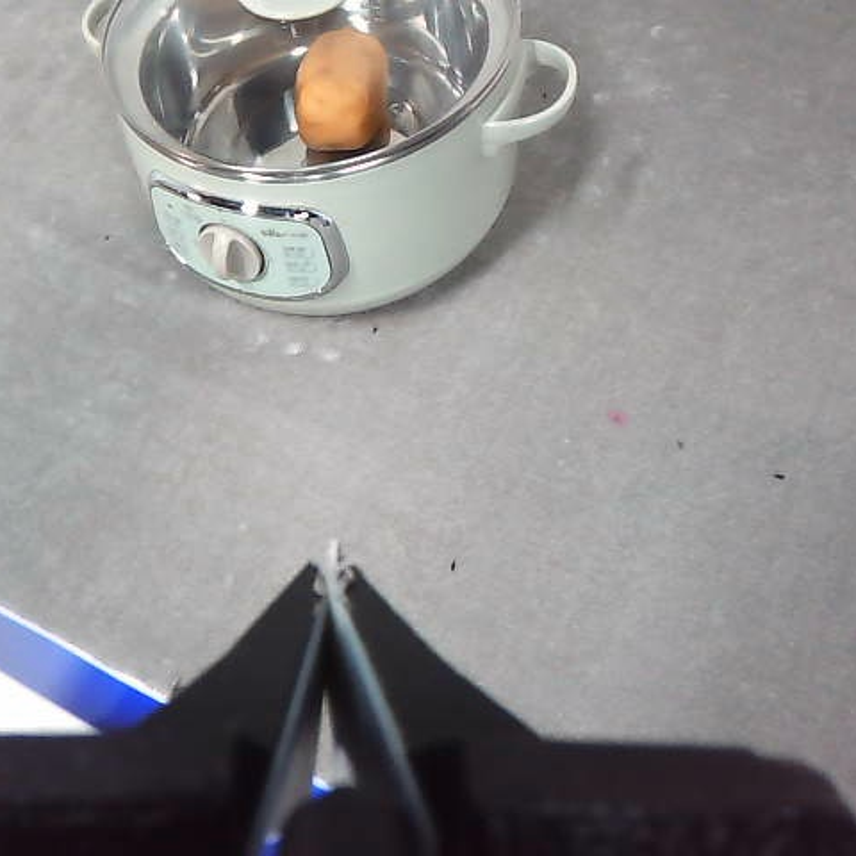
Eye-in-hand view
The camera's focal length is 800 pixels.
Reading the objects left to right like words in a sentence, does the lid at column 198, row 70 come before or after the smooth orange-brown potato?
before

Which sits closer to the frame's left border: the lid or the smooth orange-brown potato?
the lid

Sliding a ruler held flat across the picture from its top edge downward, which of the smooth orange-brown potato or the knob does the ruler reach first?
the smooth orange-brown potato

